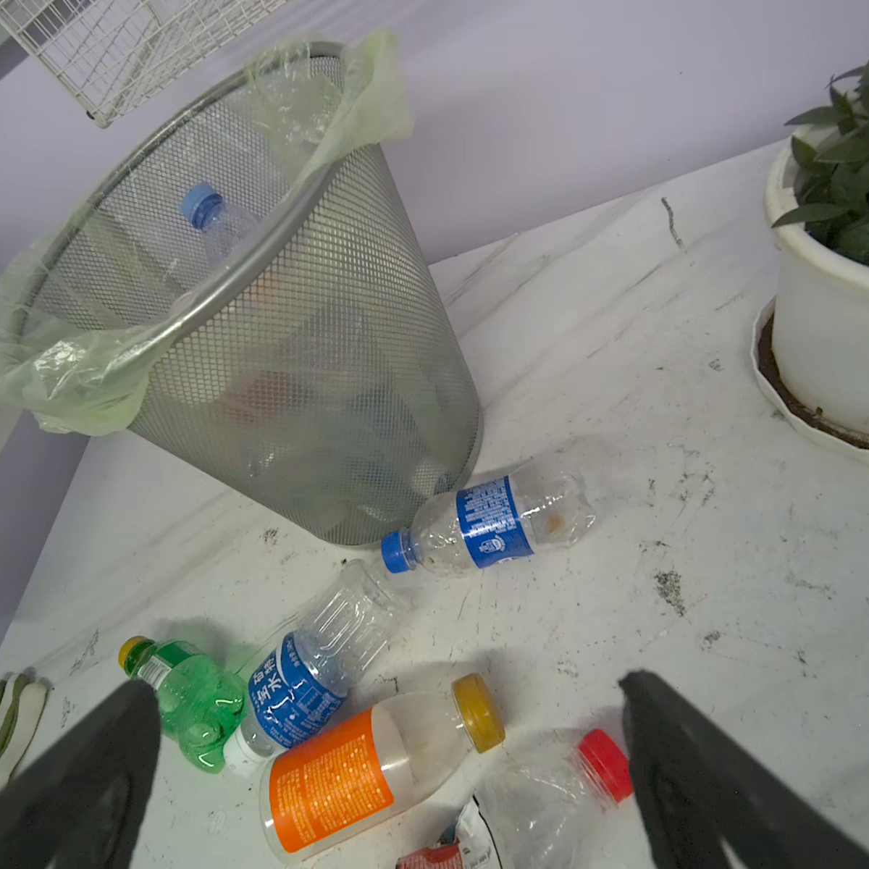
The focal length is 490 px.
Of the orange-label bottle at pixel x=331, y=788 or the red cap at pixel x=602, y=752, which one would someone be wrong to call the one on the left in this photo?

The red cap.

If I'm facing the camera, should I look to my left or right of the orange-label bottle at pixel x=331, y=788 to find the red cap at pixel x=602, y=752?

Left.

